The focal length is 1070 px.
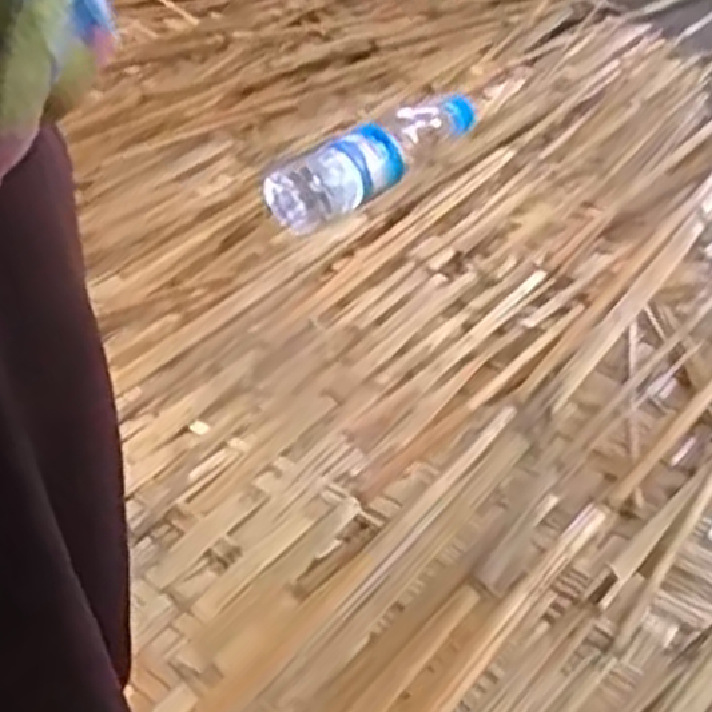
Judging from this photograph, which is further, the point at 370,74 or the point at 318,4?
the point at 318,4

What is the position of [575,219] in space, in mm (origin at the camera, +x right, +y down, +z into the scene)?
(181, -113, 891)

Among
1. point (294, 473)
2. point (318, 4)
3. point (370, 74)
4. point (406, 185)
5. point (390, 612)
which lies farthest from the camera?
point (318, 4)

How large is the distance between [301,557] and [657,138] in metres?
0.564

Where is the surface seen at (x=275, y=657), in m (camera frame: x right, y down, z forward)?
(-0.044, 0.167, 0.586)

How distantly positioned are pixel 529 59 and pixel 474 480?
2.042ft

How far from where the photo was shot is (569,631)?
0.578 m

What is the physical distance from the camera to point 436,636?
581mm

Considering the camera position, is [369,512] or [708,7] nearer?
[369,512]

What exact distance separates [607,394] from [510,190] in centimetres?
29.6

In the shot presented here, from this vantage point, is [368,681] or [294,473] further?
[294,473]

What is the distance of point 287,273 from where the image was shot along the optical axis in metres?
0.869

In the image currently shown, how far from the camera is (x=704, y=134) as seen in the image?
3.175 ft

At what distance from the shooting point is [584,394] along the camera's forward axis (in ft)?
2.337

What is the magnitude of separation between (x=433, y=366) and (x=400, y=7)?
63.2cm

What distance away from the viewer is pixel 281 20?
50.44 inches

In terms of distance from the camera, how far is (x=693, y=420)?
26.82 inches

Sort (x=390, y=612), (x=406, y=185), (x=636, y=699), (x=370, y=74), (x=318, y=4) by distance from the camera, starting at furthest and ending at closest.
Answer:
(x=318, y=4), (x=370, y=74), (x=406, y=185), (x=390, y=612), (x=636, y=699)

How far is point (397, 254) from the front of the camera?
89.0 centimetres

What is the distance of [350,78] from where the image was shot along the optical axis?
111.8 centimetres

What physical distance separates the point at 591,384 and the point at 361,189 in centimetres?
29.6

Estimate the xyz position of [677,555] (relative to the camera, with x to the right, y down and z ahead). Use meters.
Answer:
(0.182, 0.112, 0.605)

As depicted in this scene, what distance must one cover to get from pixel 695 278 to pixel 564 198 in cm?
16.7
